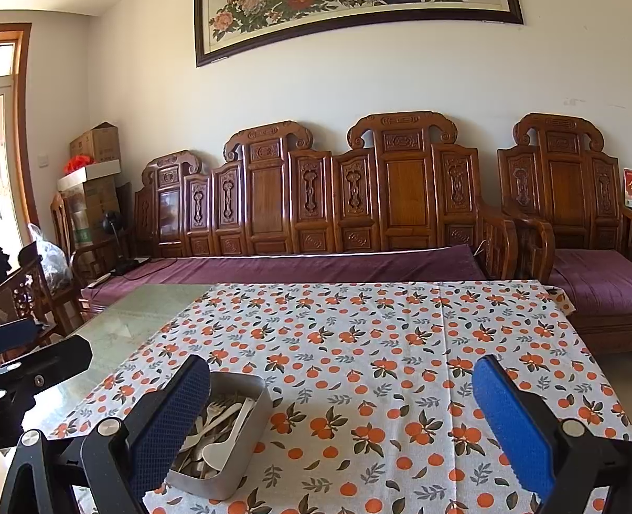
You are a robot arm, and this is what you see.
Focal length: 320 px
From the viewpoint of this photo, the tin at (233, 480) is 33 cm away.
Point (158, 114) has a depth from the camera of 182 cm.
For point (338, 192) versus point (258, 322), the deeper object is point (338, 192).
